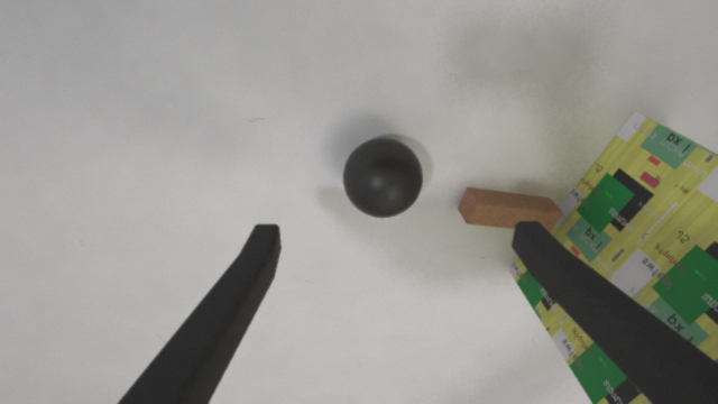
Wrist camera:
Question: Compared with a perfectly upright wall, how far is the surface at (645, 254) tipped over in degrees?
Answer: 0 degrees

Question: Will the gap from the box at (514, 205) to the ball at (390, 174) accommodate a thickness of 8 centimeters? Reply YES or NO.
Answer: NO

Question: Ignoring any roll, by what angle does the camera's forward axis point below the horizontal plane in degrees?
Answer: 54 degrees

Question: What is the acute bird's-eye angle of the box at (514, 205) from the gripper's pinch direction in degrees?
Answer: 13 degrees

